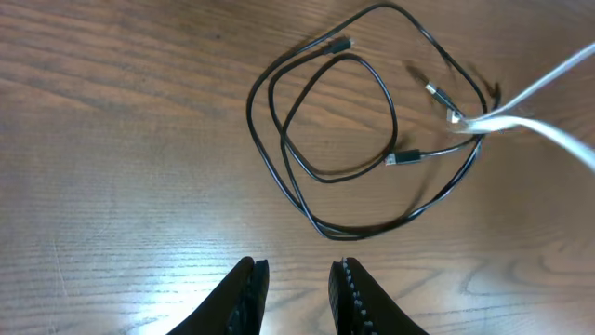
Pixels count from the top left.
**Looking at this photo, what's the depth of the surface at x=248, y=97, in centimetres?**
29.1 centimetres.

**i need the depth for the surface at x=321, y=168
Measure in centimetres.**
32.7 centimetres.

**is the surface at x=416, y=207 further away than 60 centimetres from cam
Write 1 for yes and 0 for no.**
0

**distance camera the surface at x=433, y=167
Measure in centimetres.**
38.6 centimetres.

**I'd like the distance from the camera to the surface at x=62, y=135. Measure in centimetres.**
23.9 centimetres.

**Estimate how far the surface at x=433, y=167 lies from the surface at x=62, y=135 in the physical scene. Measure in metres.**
0.391 metres.

